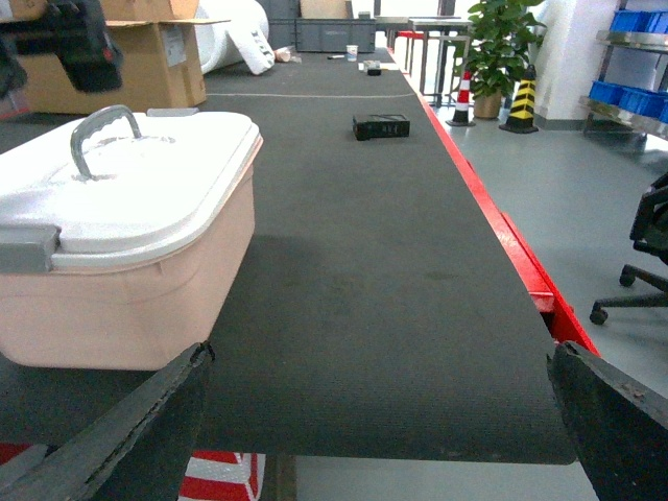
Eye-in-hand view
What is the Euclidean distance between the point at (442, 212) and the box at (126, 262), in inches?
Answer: Close to 21in.
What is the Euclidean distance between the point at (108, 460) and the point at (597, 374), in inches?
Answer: Close to 4in.
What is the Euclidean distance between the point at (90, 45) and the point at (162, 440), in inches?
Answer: Close to 15in.
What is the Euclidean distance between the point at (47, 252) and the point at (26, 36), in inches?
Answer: Close to 7in.
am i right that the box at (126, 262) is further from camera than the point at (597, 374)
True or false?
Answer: True
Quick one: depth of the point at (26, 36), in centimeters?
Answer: Estimated at 31cm.
